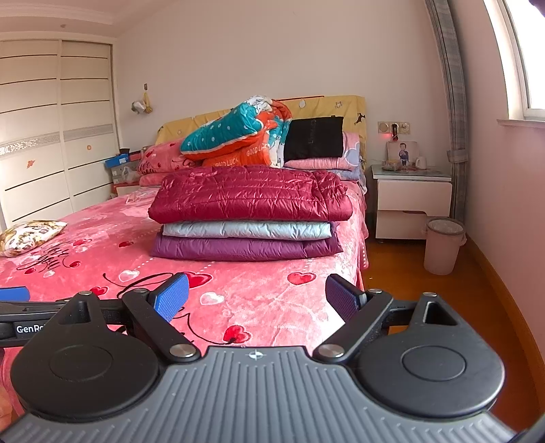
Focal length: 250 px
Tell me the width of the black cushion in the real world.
0.36 m
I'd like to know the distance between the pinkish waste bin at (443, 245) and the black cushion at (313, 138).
0.96 m
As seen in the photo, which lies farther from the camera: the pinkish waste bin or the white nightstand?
the white nightstand
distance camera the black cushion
1.44 m
